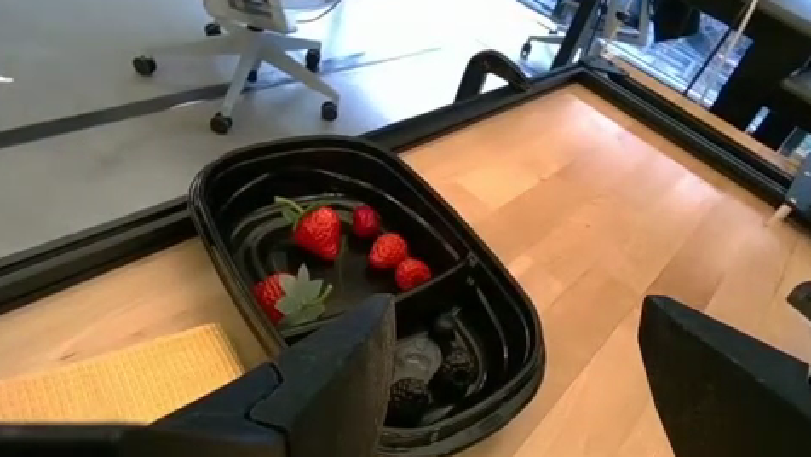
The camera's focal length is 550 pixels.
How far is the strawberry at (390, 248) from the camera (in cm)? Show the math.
True size ≈ 2.8 cm
Edges: (369, 264), (403, 240)
Size in pixels = √((403 − 369)² + (264 − 240)²) = 42 px
Distance = focal length × true size ÷ size in pixels = 550 × 2.8 ÷ 42 = 36.7 cm
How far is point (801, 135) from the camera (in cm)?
91.2
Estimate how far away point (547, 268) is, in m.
0.451
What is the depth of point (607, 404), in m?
0.363
